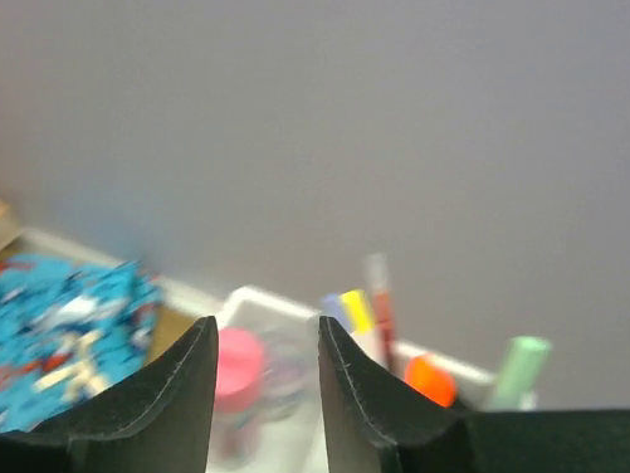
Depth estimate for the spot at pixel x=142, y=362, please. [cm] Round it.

61 cm

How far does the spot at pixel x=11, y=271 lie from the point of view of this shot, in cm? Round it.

67 cm

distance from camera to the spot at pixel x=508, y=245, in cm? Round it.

47 cm

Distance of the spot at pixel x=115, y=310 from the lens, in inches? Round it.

24 in

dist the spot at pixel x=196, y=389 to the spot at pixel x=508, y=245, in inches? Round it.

17 in

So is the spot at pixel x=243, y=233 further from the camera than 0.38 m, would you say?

Yes

